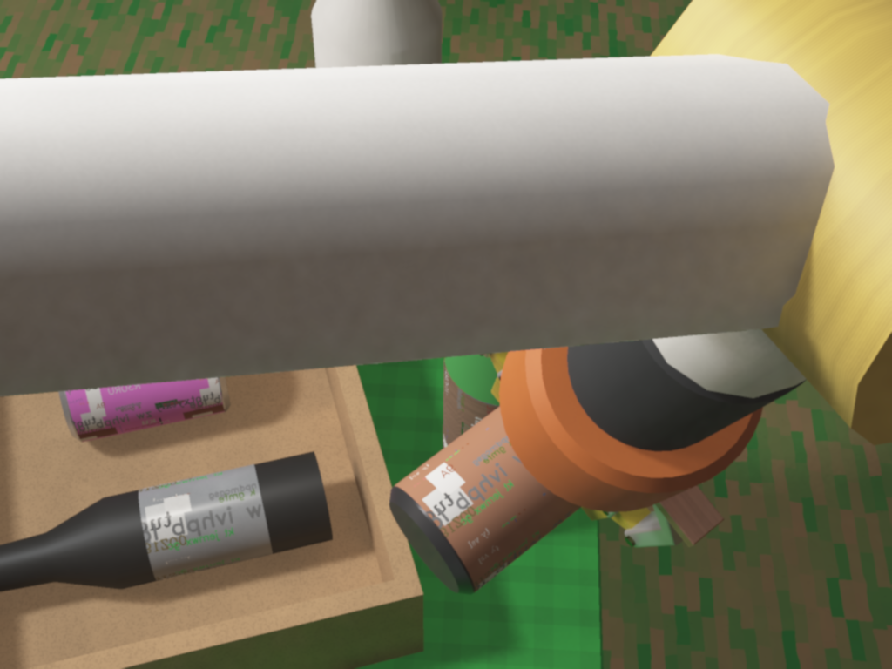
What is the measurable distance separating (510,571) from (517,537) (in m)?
0.34

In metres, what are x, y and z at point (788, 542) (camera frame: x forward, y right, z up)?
(1.672, 0.473, -0.287)

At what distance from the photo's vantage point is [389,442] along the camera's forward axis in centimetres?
87.4

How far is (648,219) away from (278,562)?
647 millimetres

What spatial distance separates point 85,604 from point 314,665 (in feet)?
0.53

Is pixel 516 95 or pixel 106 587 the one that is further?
pixel 106 587

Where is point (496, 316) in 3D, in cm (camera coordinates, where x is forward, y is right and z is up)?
(20.1, 0.8, 0.3)

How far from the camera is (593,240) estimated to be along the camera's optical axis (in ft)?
0.65

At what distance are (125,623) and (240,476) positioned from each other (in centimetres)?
11.9

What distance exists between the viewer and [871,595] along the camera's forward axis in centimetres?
162.1

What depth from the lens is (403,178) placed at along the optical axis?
0.623ft

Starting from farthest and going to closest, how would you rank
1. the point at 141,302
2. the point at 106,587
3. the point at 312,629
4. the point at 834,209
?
the point at 106,587, the point at 312,629, the point at 834,209, the point at 141,302

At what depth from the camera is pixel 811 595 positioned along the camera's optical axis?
162.0 cm

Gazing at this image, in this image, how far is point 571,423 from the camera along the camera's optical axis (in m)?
0.36

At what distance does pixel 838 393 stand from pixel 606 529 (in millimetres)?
1500

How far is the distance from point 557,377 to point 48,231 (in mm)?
210

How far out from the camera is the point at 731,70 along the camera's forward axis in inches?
8.35

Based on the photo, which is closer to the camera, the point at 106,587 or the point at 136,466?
the point at 106,587

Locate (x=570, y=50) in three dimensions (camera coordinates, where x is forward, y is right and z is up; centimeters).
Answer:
(238.1, 24.4, 55.7)

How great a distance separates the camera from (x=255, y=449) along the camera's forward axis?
0.86m

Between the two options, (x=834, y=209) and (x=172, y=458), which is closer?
(x=834, y=209)

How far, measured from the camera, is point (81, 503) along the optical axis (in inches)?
32.83

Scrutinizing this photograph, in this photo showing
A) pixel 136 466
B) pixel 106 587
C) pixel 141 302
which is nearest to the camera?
pixel 141 302
